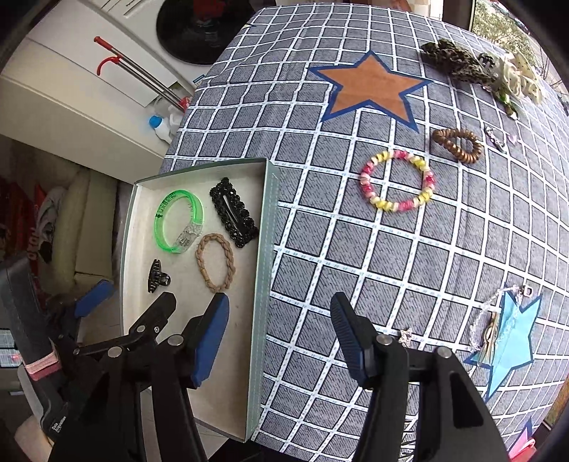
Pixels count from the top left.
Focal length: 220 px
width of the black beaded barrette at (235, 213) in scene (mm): 30
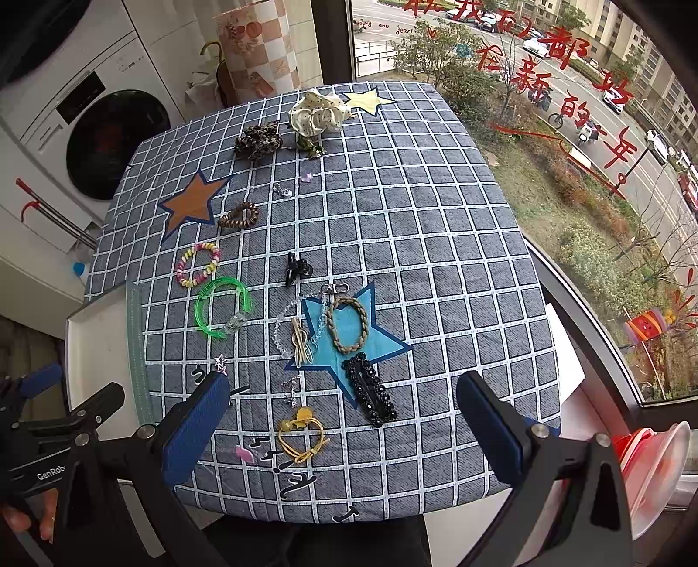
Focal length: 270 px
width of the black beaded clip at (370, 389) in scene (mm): 32
